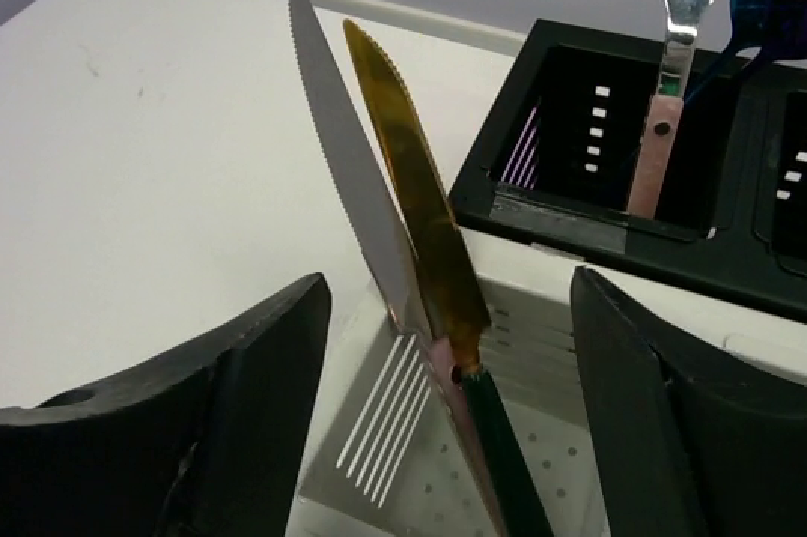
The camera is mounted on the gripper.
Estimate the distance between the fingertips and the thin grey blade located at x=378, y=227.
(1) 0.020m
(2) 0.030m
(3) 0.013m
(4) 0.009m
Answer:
2
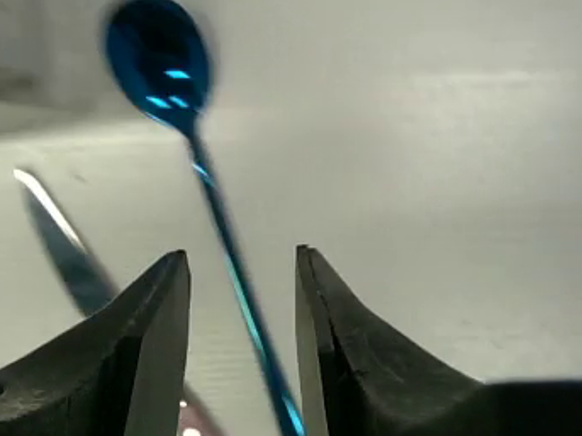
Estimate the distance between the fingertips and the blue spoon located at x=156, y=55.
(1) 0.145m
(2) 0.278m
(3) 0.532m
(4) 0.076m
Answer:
1
